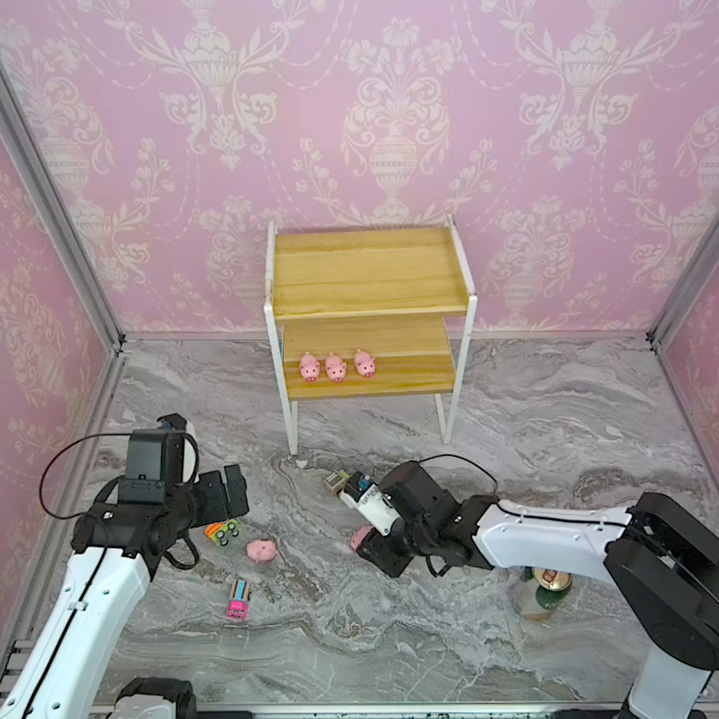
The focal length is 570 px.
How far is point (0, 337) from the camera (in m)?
0.891
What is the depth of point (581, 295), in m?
1.198
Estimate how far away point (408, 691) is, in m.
0.798
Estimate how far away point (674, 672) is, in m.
0.558
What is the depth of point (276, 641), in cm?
84.1
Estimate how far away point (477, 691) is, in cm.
79.8
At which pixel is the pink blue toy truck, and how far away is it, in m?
(239, 592), 0.853 m
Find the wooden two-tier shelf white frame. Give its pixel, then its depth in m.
(350, 313), 0.803 m
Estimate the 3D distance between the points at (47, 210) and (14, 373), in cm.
29.6
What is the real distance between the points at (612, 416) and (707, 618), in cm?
68.1
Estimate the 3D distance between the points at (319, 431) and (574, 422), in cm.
49.0
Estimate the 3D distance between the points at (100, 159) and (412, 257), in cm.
55.7
